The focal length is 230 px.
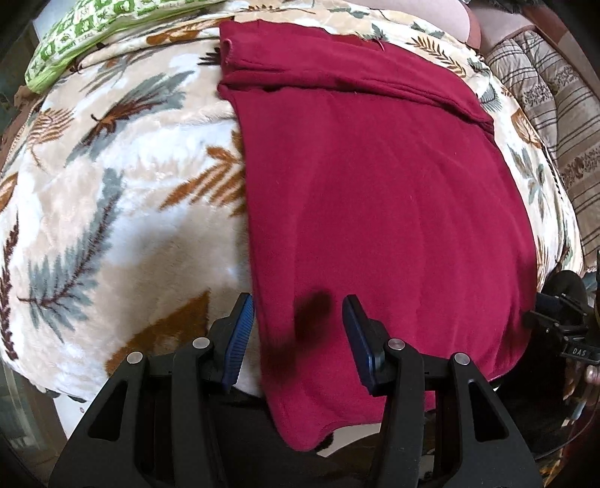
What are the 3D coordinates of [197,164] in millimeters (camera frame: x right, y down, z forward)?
(-75, -61, 156)

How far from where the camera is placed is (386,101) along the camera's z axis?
199 mm

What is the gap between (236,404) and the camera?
134mm

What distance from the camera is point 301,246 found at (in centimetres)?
14.5

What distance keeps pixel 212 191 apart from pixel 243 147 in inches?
1.71

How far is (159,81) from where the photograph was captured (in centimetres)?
18.7

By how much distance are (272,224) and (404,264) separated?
0.096 m

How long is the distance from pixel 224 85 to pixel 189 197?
0.120m

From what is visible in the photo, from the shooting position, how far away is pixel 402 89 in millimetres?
201

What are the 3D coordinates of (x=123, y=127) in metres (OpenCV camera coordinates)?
(-0.171, -0.117, 0.158)

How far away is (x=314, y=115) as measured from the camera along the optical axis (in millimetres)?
171

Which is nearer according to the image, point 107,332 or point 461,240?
point 107,332

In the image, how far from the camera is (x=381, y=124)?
186mm

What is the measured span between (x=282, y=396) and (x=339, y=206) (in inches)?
5.16

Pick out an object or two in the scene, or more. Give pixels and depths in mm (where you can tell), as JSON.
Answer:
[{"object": "dark red garment", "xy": [382, 210], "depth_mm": 161}, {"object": "striped cushion", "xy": [554, 109]}, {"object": "leaf-patterned blanket", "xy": [112, 195], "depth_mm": 139}]

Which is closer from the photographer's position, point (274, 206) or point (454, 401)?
point (454, 401)

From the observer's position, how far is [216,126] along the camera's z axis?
166 mm
